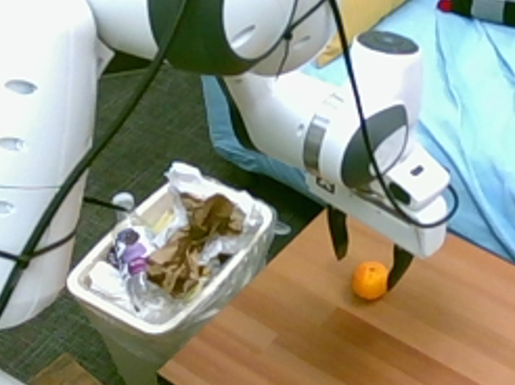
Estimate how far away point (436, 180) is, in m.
0.978
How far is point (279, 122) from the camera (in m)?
0.876
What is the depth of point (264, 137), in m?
0.888
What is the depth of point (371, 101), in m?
0.864
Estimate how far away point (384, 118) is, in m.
0.863
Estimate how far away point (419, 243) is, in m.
1.014
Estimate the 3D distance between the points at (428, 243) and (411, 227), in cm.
2.9
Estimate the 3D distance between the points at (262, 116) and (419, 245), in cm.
26.1
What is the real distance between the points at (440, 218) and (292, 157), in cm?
21.2
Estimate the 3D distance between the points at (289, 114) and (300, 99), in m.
0.019
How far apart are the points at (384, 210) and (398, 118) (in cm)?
17.3
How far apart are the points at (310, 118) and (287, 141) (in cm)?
3.5
